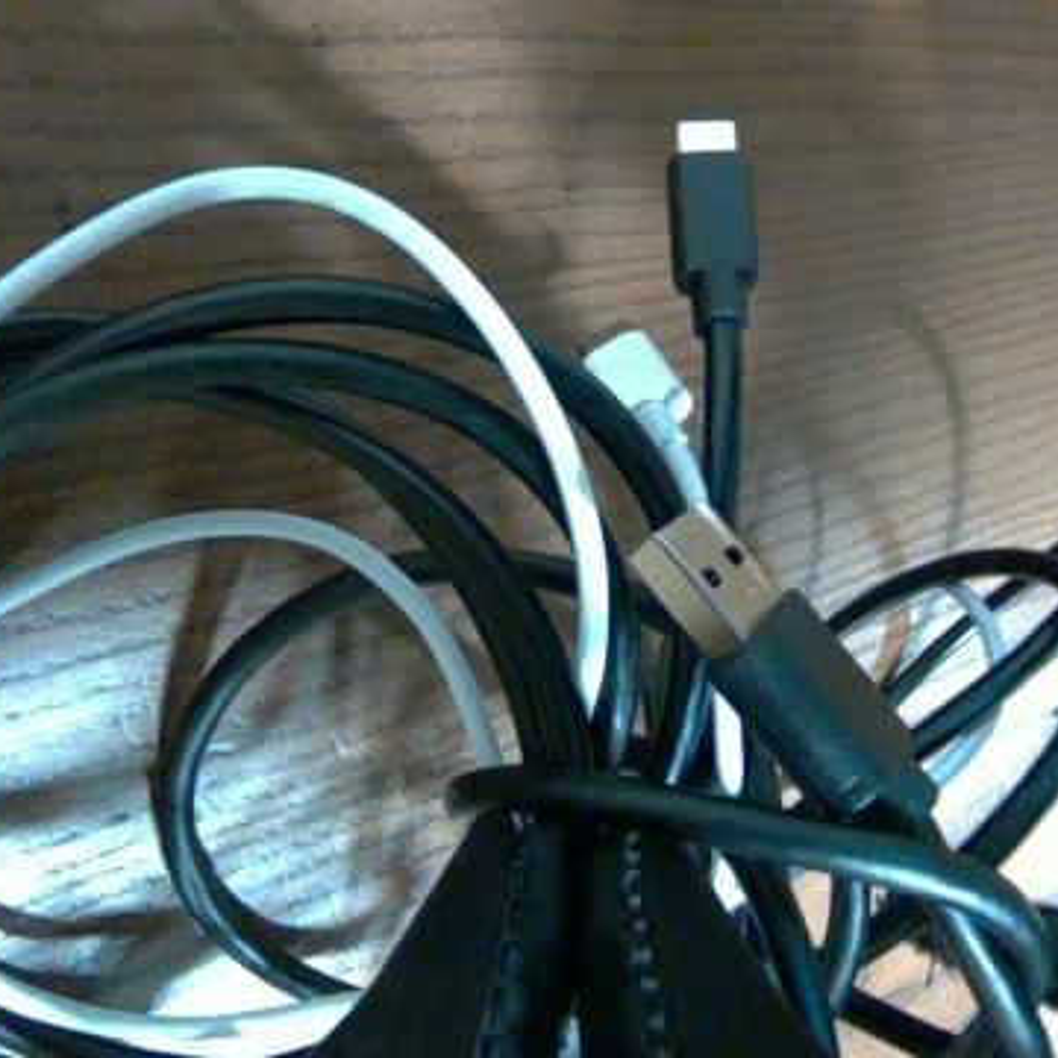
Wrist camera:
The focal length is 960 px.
Longest visible extent of the black USB plug seen at column 821, row 718? No need to be exact.

Roughly 4 cm at its longest.

Does the black USB plug seen at column 821, row 718 surpass 2.6 cm in width?

no

